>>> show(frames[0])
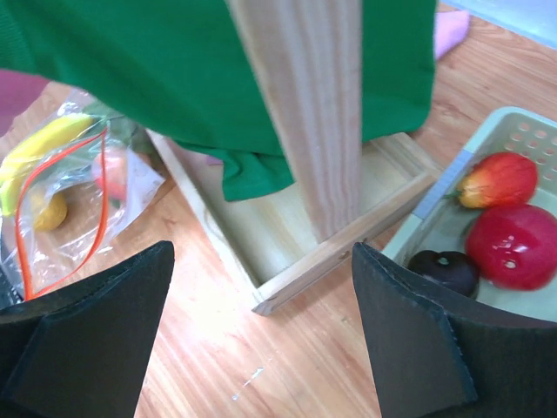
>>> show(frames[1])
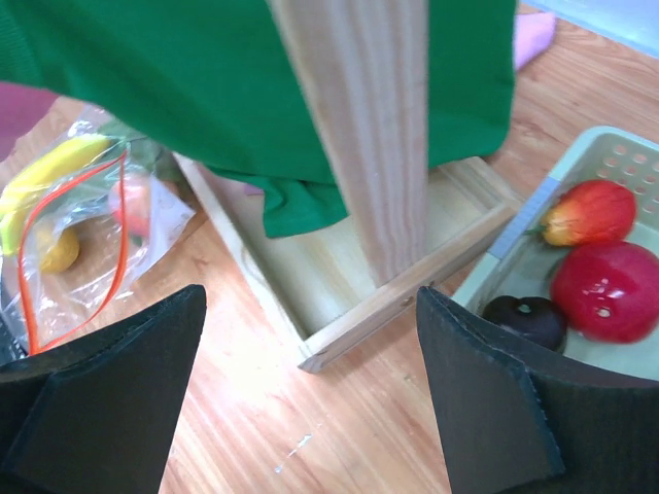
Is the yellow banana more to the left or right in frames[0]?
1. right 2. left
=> 2
